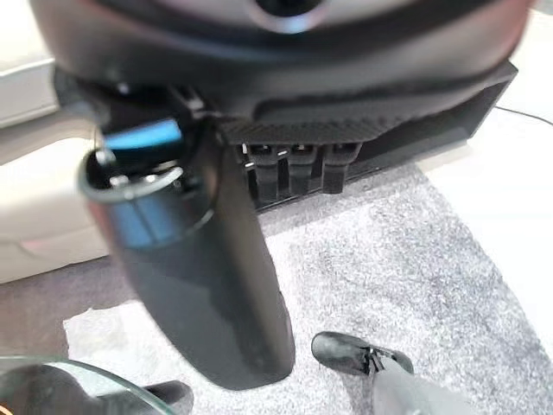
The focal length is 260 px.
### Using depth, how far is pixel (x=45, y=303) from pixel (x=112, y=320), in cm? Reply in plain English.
22.2 cm

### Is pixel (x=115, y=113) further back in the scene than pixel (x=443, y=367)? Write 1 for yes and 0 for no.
0

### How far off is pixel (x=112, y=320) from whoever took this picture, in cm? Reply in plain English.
Approximately 63.3 cm.

